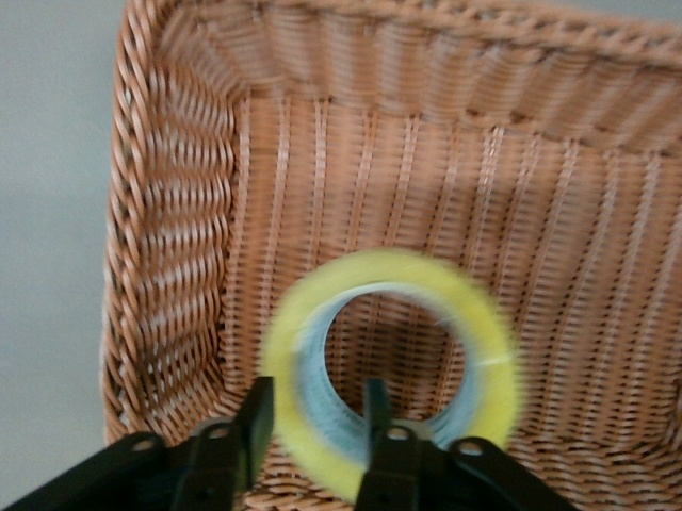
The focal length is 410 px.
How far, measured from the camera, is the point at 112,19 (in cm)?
21.6

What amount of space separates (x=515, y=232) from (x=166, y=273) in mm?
185

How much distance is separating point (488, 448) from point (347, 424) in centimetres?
8.6

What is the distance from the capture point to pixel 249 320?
0.241 meters

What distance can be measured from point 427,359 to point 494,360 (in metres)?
0.075

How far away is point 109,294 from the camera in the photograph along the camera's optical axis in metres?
0.179

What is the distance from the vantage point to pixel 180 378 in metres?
0.220

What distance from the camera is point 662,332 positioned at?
0.237 metres

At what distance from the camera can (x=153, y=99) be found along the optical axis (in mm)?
170

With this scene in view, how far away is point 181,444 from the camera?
0.397 ft

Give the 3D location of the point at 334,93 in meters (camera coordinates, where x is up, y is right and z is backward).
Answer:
(0.087, -0.005, -0.214)

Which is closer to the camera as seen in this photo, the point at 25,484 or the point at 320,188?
the point at 320,188

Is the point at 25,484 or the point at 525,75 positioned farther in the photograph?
the point at 25,484

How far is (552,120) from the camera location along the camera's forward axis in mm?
211

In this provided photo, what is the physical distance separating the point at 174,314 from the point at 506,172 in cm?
19.1

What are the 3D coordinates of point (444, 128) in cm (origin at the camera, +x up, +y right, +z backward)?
(7.1, 5.4, -22.1)

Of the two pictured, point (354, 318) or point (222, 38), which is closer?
point (222, 38)

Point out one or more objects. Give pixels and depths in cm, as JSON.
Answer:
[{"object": "basket floor", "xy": [282, 224], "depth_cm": 23.1}, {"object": "tape", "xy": [486, 356], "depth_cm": 17.3}]
